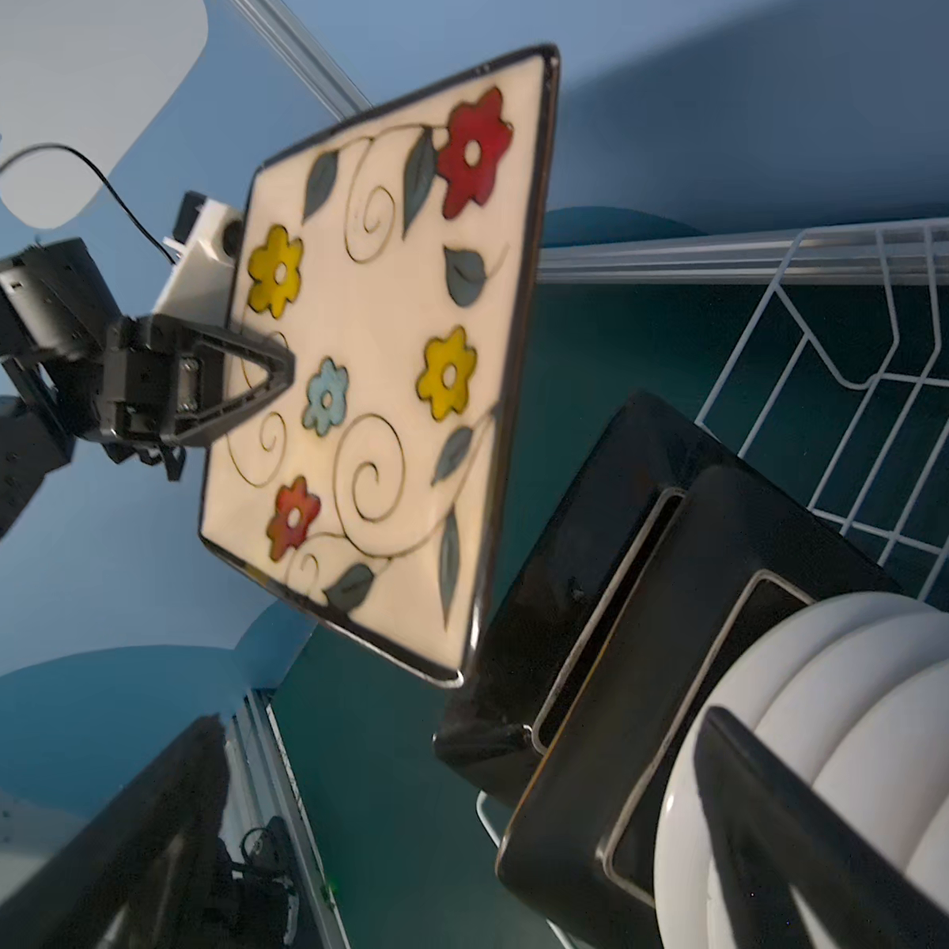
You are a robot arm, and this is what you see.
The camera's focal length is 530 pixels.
What is the distance that the fingertips are from the square plate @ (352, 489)?
A) 36.4 cm
B) 15.0 cm
C) 23.4 cm
B
